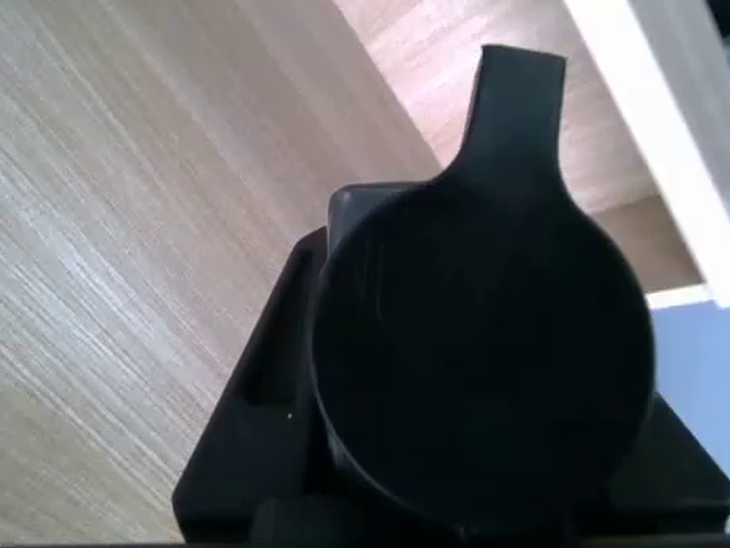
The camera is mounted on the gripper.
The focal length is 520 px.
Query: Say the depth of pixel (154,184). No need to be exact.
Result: 34 centimeters
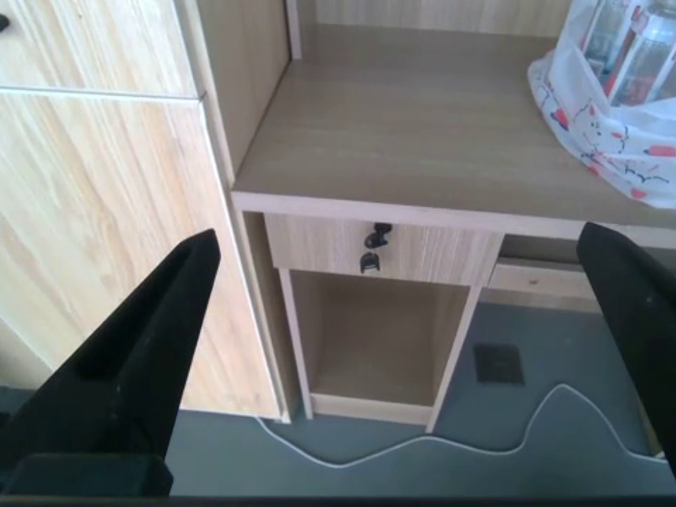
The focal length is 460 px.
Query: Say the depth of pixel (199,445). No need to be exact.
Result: 96 centimeters
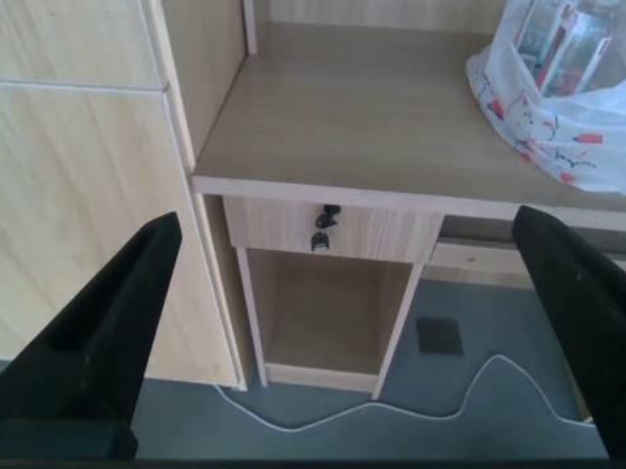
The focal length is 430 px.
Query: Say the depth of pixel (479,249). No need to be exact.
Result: 58 centimeters
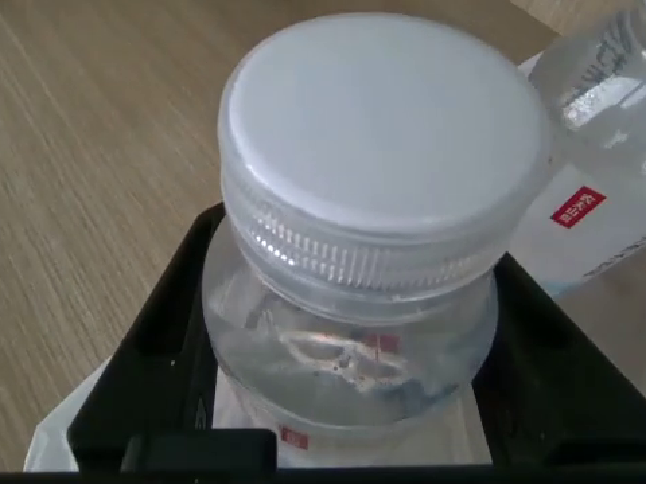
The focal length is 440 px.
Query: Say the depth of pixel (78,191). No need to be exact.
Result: 24 centimeters
